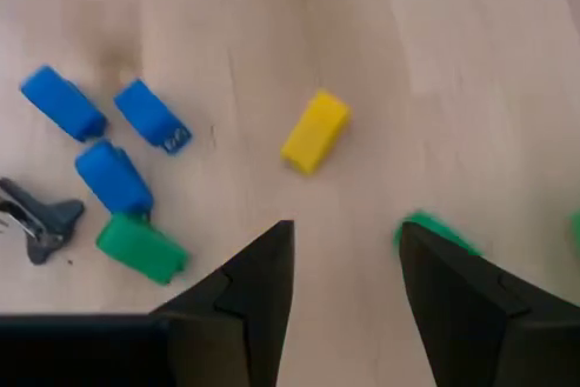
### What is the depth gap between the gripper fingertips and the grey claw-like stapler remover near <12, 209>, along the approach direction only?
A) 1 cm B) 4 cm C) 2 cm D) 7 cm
D

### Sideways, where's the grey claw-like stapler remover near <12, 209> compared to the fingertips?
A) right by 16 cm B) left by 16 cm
B

